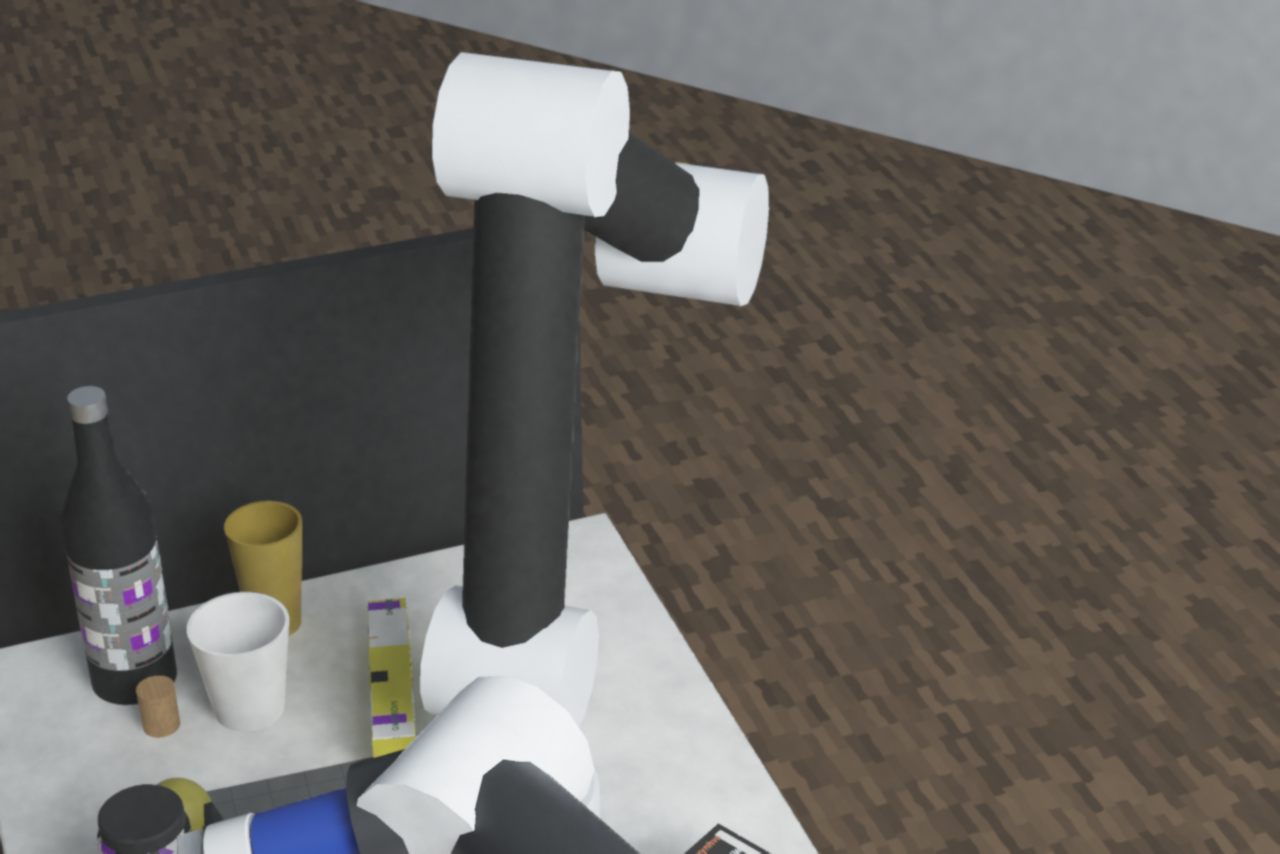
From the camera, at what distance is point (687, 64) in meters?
4.592

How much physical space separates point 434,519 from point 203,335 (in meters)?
0.336

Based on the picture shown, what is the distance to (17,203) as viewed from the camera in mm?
4168

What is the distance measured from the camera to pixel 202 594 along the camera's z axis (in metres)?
2.135

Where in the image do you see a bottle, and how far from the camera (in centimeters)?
[113, 561], 181.1 centimeters

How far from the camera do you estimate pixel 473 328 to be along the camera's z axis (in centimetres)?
157.3

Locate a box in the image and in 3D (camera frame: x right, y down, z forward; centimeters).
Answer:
(390, 676), at (-21.5, 21.5, 185.0)

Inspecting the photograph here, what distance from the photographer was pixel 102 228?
4084 millimetres

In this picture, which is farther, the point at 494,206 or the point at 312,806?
the point at 494,206

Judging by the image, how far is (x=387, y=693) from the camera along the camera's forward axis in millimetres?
1831

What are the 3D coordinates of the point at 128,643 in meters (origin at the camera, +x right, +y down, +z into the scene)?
(-0.443, 0.188, 1.861)

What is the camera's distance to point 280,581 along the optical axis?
6.341ft

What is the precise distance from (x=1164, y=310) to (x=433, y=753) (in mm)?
2784

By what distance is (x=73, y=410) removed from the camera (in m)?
1.756

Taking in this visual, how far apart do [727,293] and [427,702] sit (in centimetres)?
39.4

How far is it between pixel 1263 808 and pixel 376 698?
142.9 cm

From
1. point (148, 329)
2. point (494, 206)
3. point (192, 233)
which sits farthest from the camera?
point (192, 233)

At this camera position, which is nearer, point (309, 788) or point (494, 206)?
point (494, 206)

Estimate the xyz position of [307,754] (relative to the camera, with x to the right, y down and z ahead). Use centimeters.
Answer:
(-28.6, 28.1, 184.5)
